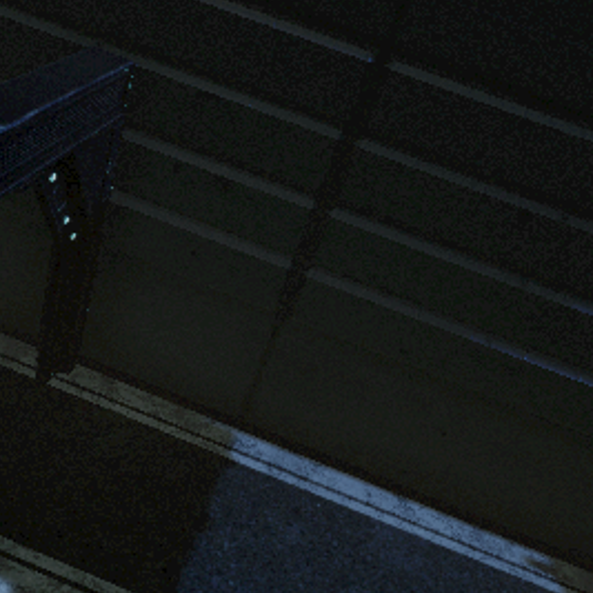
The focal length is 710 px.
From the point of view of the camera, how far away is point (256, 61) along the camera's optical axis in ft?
28.2

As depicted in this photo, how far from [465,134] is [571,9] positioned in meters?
1.57

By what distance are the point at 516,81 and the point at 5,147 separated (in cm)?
560

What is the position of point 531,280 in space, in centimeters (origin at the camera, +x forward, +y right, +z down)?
(942, 291, -16)

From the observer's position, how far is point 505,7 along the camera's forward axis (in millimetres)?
8153

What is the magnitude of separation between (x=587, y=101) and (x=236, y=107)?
3.96 m

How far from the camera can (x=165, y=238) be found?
32.4 ft

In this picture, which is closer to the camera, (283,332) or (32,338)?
(283,332)

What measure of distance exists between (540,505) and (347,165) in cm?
605

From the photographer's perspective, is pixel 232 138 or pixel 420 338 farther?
pixel 420 338

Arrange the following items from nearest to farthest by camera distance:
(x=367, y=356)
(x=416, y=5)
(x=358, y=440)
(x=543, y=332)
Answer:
(x=416, y=5), (x=543, y=332), (x=367, y=356), (x=358, y=440)

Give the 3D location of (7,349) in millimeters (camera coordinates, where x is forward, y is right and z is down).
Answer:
(10969, -4684, 872)

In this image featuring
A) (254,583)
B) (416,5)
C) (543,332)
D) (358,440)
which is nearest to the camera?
(416,5)

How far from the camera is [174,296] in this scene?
10.5 meters

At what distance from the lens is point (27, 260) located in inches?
421

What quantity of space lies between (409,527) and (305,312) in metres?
3.71

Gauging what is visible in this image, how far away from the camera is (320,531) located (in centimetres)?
1006

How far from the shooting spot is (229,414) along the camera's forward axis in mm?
11363

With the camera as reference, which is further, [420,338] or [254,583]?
[420,338]

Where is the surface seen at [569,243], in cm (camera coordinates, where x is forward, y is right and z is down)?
(897, 319, -60)

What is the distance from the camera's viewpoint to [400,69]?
841cm

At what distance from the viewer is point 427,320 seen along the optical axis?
9.78 meters

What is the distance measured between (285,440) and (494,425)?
10.4 ft
